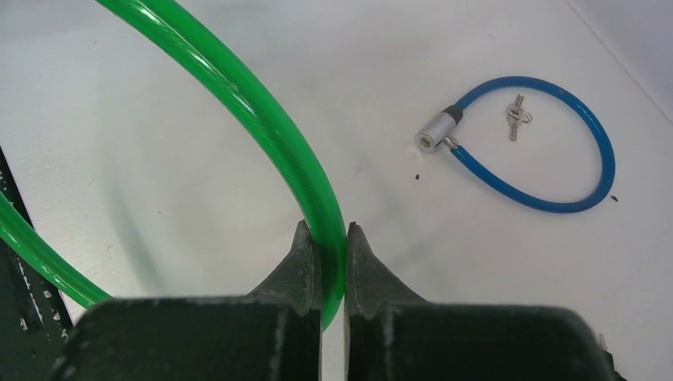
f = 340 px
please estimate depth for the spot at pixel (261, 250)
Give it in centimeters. 28.9
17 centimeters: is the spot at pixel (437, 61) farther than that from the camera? yes
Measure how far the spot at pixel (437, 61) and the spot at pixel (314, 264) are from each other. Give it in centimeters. 37.6
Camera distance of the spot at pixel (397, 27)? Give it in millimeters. 411
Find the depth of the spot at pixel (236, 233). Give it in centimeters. 28.9
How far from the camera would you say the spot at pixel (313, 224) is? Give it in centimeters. 10.8
